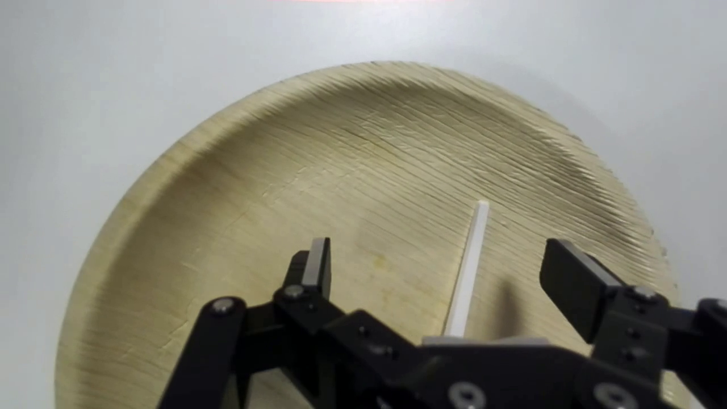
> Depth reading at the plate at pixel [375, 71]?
about 16.3cm
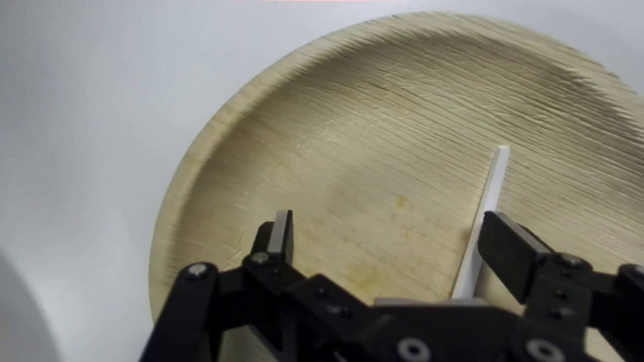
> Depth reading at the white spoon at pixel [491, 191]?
about 17.4cm
